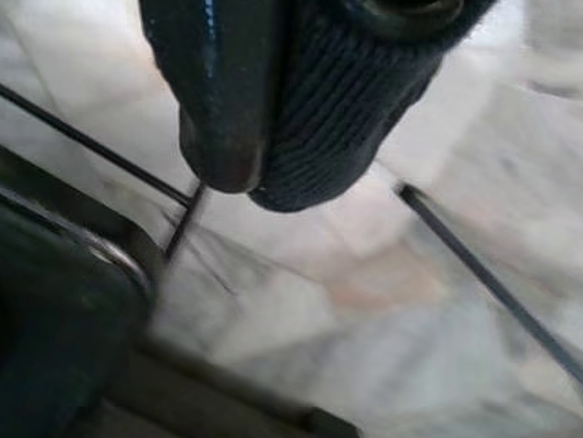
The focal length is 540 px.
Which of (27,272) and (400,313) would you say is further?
(400,313)

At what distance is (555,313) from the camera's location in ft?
3.104

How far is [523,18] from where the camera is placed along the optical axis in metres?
0.681

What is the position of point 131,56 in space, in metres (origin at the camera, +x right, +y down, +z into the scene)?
(-0.212, -0.216, 0.714)

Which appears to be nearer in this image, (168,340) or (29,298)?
(29,298)

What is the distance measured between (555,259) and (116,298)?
2.391ft

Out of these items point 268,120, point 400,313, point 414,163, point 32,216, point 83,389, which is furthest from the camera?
point 400,313

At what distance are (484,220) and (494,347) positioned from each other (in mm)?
272

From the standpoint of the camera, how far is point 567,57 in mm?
710

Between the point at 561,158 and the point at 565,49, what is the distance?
0.526ft

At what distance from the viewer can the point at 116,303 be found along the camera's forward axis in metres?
0.409

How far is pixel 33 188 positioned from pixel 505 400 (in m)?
0.977

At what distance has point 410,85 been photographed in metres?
0.065

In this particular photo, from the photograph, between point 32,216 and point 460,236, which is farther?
point 460,236

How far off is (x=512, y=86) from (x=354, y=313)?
17.04 inches

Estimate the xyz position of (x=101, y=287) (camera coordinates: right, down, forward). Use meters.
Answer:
(-0.140, 0.050, 0.397)

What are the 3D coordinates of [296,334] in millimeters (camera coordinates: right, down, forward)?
(9, 204, 968)

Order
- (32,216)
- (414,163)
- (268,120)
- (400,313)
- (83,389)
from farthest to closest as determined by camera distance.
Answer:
1. (400,313)
2. (414,163)
3. (83,389)
4. (32,216)
5. (268,120)

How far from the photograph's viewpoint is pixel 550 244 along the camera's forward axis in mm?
873

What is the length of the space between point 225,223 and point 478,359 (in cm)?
52.5

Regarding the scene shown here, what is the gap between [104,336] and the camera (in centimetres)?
43.0

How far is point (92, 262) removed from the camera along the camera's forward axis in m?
0.384

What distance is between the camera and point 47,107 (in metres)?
0.749
